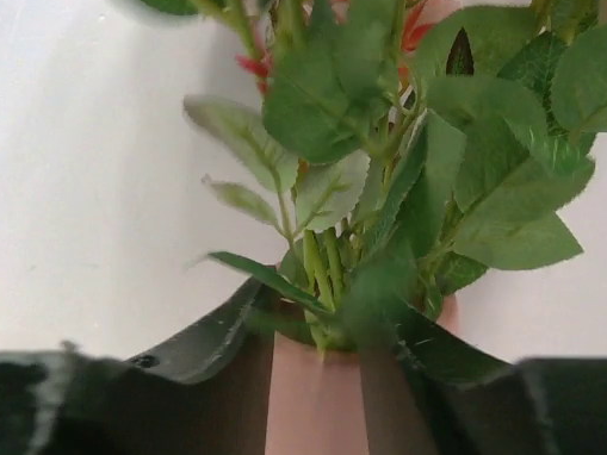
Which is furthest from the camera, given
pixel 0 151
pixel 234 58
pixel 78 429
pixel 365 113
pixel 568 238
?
pixel 0 151

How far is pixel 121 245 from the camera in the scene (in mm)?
325

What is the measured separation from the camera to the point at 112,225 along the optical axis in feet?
1.047

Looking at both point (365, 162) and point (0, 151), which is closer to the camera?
point (365, 162)

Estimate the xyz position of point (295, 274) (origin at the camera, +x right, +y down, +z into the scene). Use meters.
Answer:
(-0.002, 0.014, 0.145)

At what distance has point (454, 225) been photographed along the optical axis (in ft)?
0.474

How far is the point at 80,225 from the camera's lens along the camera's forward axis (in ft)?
1.061

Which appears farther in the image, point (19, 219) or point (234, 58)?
point (19, 219)

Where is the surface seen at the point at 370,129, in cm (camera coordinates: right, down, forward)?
(1.8, -2.7, 12.6)

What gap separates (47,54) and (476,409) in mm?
317

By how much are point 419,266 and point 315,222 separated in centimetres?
3.6

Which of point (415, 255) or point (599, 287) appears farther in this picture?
point (599, 287)

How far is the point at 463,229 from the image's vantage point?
0.480 feet

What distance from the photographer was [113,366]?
40 mm

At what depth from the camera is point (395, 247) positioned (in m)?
0.136

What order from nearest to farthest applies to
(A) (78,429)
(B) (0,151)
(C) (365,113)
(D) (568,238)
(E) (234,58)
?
(A) (78,429), (C) (365,113), (D) (568,238), (E) (234,58), (B) (0,151)

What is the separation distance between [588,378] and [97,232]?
333mm

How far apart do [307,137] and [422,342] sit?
0.066 meters

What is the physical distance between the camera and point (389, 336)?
8.8cm

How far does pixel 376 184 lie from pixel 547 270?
0.213 m

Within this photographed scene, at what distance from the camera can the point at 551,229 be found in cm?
14.5

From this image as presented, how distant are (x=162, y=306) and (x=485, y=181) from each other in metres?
0.265

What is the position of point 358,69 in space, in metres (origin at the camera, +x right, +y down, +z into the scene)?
(0.014, -0.040, 0.117)
